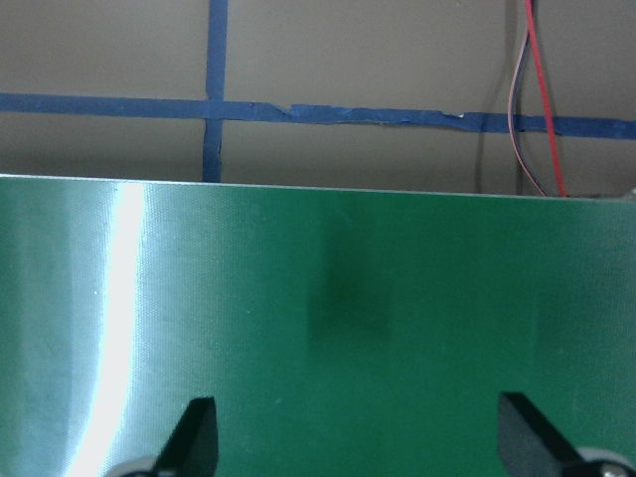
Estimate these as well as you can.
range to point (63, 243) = 19 centimeters
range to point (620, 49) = 23 centimeters
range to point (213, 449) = 14 centimeters
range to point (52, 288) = 19 centimeters
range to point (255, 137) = 25 centimeters
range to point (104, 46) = 25 centimeters
